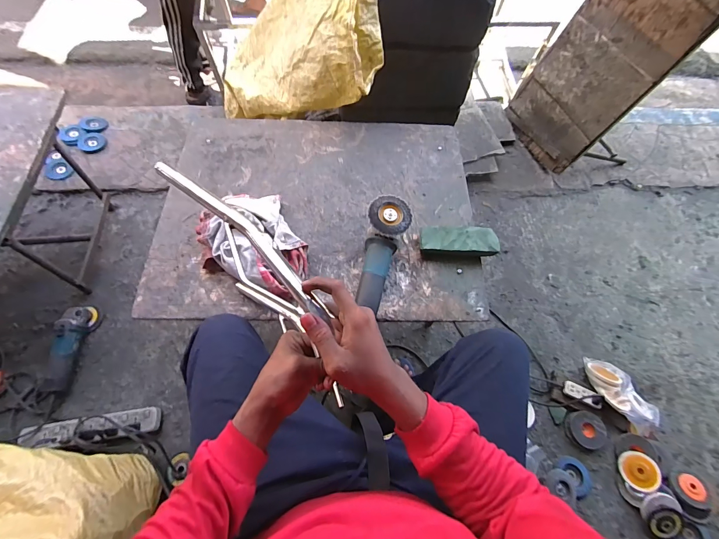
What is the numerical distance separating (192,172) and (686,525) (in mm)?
1598

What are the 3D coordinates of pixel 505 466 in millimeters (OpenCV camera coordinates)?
(168, 226, 383)

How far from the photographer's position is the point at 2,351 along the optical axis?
107.1 cm

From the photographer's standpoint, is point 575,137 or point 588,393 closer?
point 588,393

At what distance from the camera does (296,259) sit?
728mm

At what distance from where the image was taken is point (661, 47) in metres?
0.996

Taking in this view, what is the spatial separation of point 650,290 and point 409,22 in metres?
1.250

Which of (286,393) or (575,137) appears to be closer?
(286,393)

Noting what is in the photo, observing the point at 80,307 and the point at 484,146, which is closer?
the point at 80,307

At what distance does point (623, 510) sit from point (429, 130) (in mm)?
1181

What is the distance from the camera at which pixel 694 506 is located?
2.947ft

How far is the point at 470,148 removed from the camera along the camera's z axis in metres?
1.382

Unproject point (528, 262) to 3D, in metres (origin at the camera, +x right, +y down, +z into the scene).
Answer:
(0.646, -0.029, 1.249)

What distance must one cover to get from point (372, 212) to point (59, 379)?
1.015m

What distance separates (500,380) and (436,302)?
0.680 ft

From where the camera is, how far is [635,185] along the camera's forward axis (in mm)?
1426

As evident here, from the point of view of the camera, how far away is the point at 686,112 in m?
1.653

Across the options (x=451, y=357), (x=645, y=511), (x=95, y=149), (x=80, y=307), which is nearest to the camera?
(x=451, y=357)

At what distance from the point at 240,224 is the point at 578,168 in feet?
5.068

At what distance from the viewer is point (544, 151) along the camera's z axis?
140.7cm

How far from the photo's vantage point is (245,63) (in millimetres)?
1192

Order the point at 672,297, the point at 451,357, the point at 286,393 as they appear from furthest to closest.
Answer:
the point at 672,297 → the point at 451,357 → the point at 286,393

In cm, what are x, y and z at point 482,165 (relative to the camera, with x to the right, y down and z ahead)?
(52.0, -43.8, 137.5)
